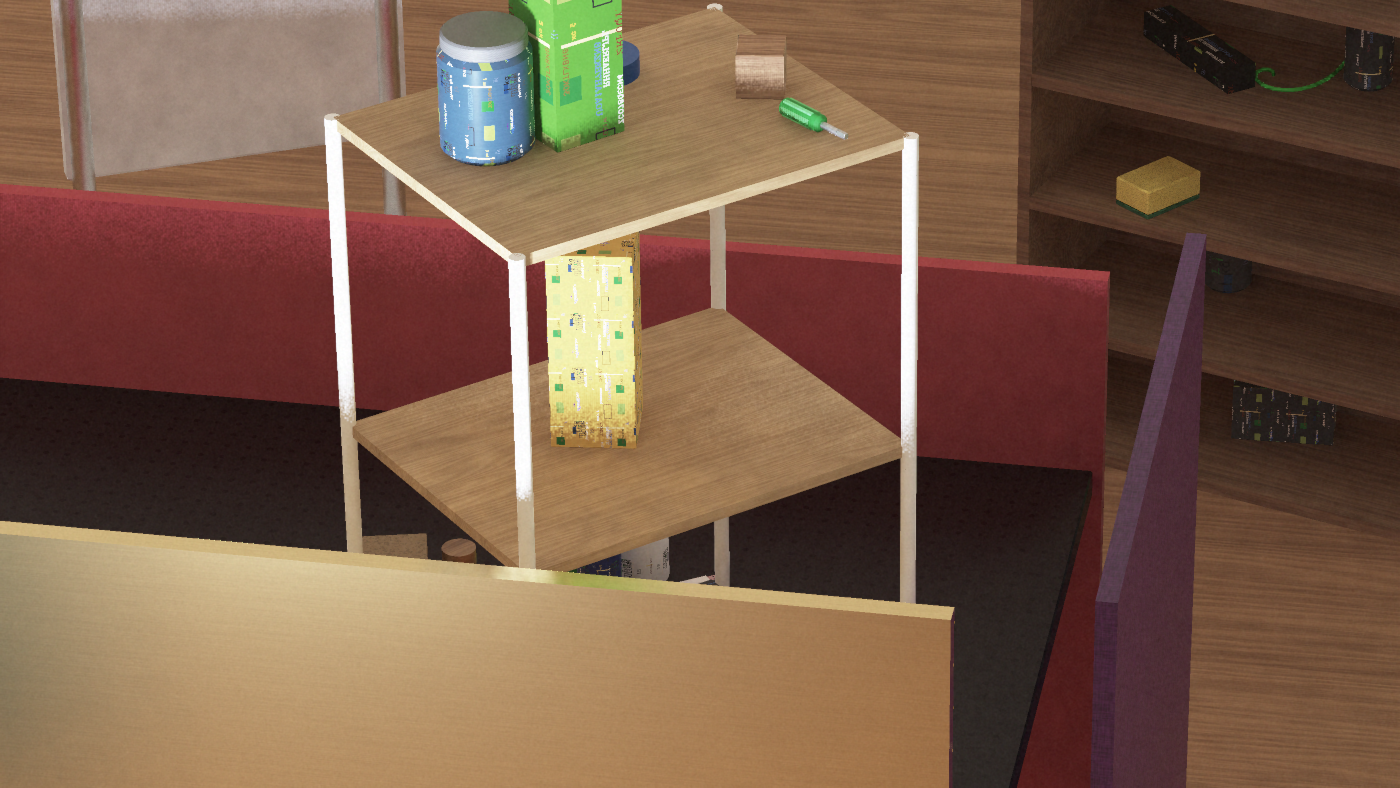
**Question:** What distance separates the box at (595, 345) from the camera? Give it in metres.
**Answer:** 4.83

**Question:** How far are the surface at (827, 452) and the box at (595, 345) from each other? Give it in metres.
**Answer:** 0.23

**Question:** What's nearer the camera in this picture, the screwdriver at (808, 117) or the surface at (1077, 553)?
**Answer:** screwdriver at (808, 117)

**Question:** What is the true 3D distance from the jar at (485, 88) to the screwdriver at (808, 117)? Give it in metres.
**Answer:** 0.29

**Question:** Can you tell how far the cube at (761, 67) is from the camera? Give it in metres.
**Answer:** 4.78

